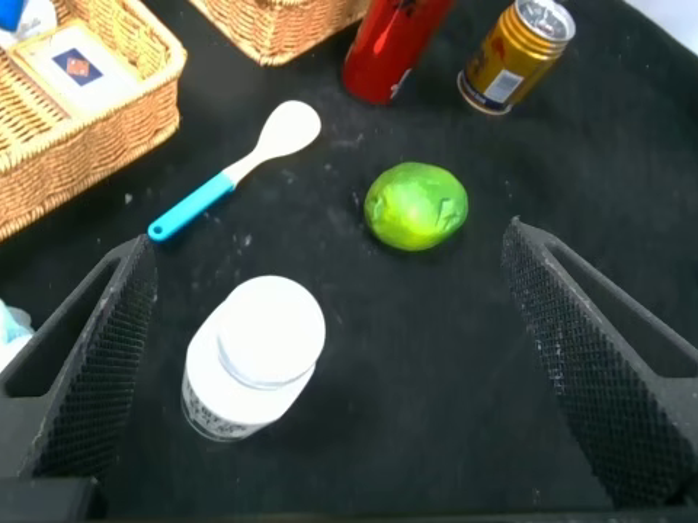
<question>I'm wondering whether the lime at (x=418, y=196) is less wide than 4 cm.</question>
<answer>nope</answer>
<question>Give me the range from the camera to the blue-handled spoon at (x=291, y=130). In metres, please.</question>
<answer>Roughly 0.394 m from the viewpoint.</answer>
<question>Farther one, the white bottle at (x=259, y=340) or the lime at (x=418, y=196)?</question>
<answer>The lime is farther.</answer>
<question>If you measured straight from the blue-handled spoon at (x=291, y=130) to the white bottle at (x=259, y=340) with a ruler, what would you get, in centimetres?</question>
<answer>About 26.6 cm.</answer>
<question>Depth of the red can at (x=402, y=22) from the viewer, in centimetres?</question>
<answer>I'd say 36.5 cm.</answer>
